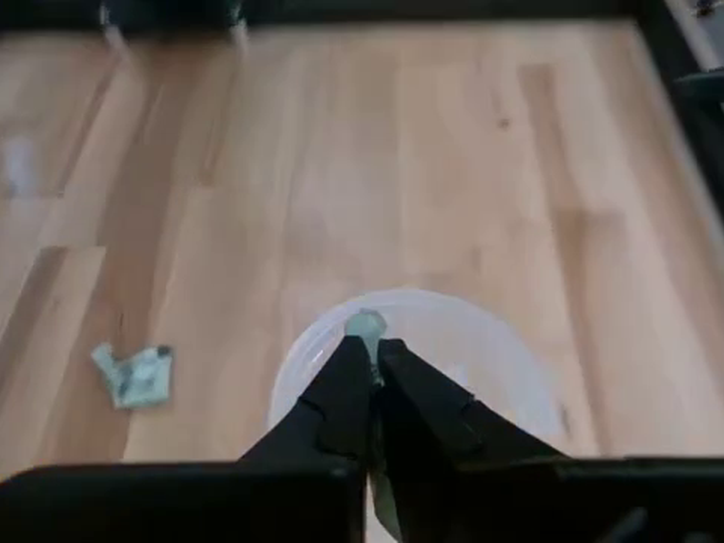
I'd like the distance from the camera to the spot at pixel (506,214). Roughly 0.305 meters.
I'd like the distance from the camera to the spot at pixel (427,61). Roughly 0.385 meters.
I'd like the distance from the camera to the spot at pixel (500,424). Roughly 0.068 meters.
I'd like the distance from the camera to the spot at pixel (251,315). Roughly 0.269 meters.
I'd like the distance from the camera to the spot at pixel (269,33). Roughly 0.406 meters.
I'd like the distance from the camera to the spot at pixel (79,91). Roughly 0.372 meters.
